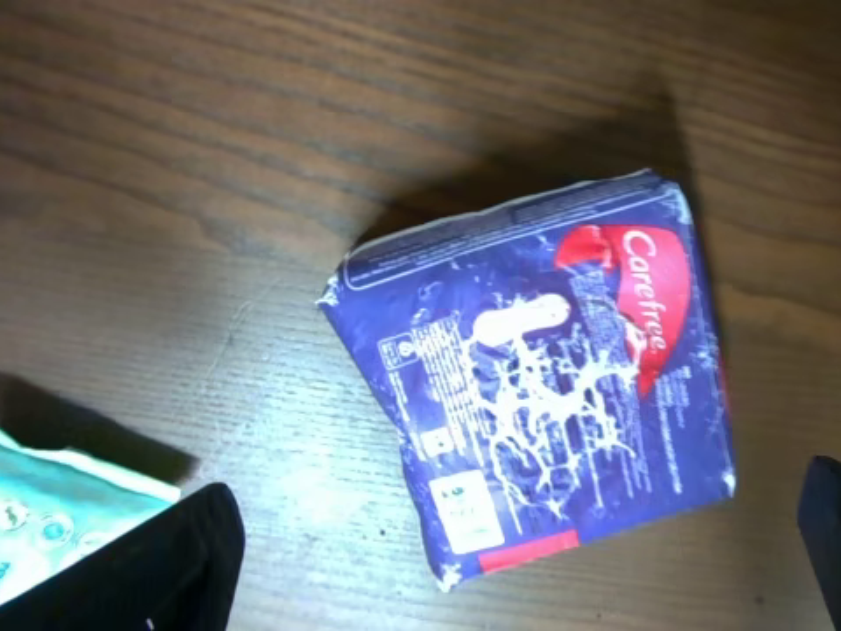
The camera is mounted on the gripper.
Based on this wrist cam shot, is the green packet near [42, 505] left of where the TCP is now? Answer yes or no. yes
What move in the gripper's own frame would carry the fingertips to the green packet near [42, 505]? left: 17.4 centimetres, down: 8.3 centimetres, forward: 9.0 centimetres
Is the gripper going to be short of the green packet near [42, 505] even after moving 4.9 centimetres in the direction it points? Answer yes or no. yes
